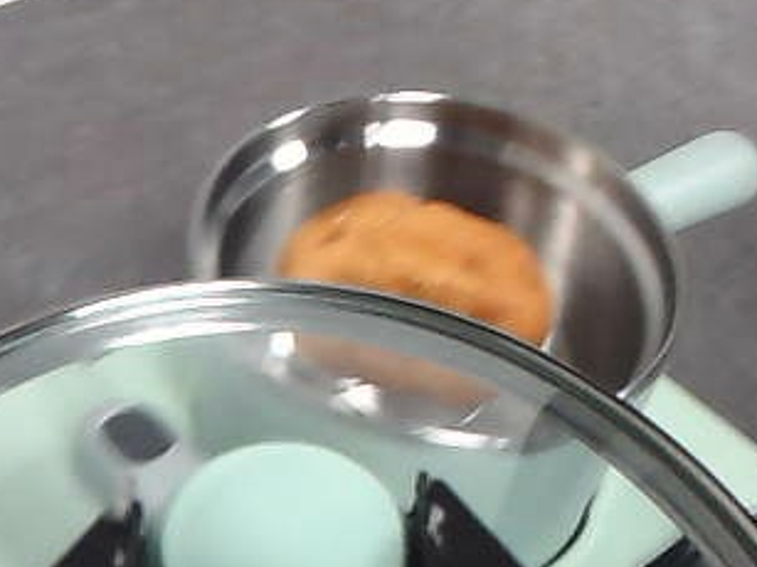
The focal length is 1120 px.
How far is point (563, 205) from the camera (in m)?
0.406
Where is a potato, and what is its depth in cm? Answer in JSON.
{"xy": [417, 260], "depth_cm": 36.3}
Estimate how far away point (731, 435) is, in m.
0.423
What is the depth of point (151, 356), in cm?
19.7
